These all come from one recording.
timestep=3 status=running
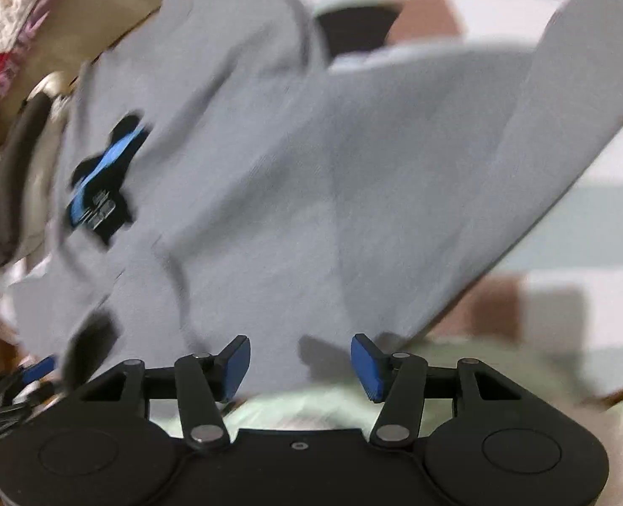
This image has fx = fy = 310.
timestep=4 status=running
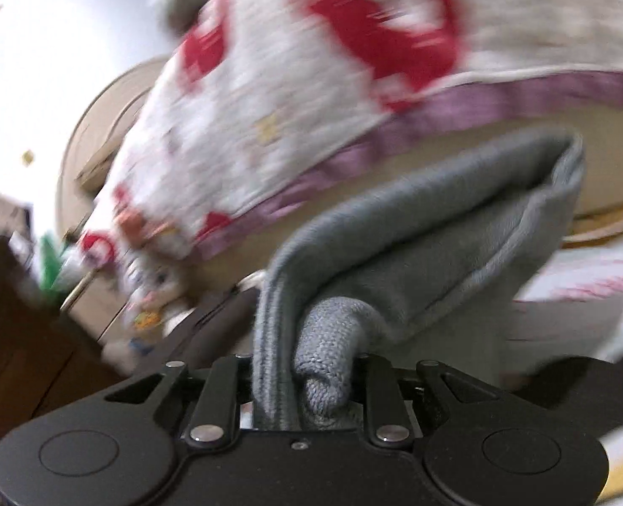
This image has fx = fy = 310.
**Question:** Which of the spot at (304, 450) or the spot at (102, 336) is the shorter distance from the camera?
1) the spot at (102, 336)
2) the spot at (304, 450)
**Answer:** 2)

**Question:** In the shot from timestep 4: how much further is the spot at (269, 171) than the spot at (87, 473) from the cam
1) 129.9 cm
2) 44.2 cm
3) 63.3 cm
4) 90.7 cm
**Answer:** 2)

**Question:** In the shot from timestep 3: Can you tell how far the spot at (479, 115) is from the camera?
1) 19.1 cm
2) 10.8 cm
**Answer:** 1)

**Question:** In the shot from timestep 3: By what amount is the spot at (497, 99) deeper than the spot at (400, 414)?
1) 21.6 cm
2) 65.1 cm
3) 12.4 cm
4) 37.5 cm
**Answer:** 3)

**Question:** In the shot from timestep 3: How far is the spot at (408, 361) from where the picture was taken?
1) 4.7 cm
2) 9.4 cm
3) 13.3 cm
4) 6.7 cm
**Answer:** 2)

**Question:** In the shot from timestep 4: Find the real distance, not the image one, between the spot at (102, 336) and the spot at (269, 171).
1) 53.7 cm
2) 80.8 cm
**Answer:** 2)

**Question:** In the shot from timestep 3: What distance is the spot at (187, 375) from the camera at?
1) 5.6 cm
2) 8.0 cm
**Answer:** 2)

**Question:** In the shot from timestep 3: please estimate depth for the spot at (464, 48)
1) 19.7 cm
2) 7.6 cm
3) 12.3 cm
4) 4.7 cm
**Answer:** 1)

